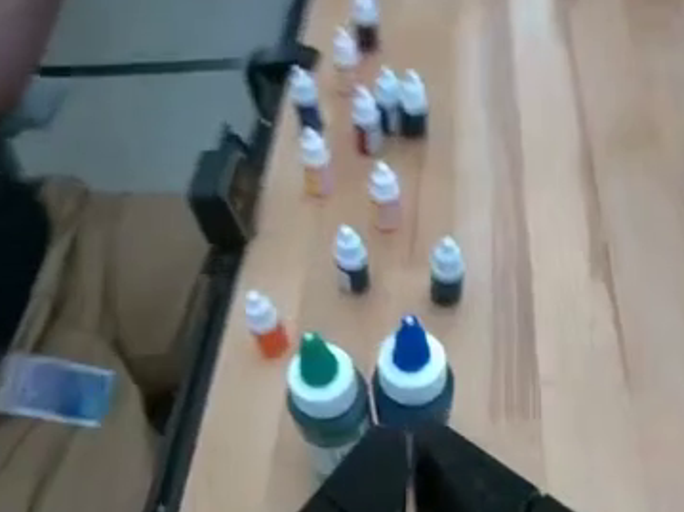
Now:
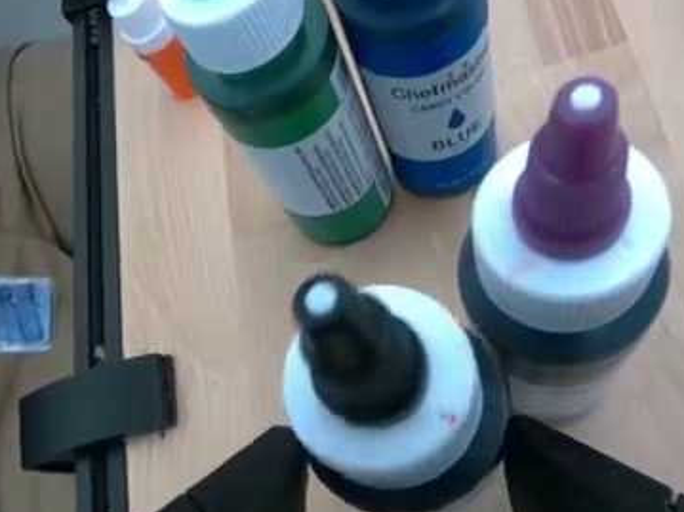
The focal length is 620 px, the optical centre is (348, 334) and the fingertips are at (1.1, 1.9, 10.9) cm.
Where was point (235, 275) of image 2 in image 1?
[269, 484]
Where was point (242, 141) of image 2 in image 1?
[303, 437]
